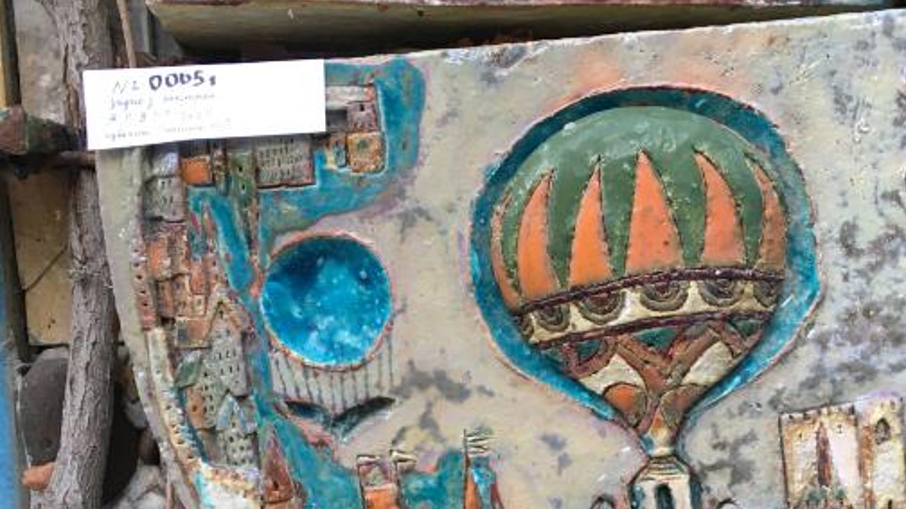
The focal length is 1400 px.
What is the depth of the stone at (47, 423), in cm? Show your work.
Edges: (44, 350), (108, 505)
Real span ≈ 9.0 cm
Span in the image = √((108 − 44)² + (505 − 350)²) = 168 px
Depth = focal length × real span ÷ span in the image = 1400 × 9.0 ÷ 168 = 75.0 cm
